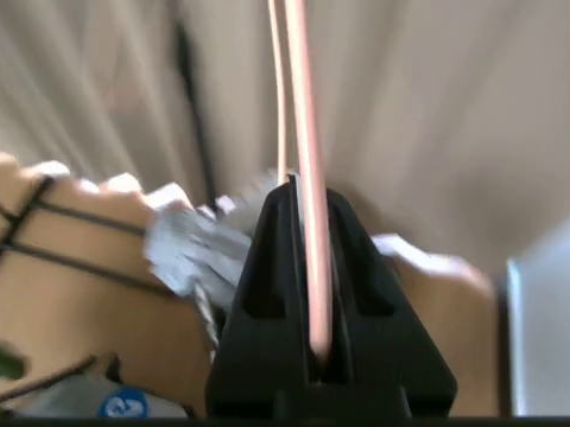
What's the distance to point 189,236 from the camera position? I need it in mm.
619
Which is farther out, point 435,305 or point 407,193?
point 435,305
Let me know the depth of point 396,210. I need it in mm.
1048
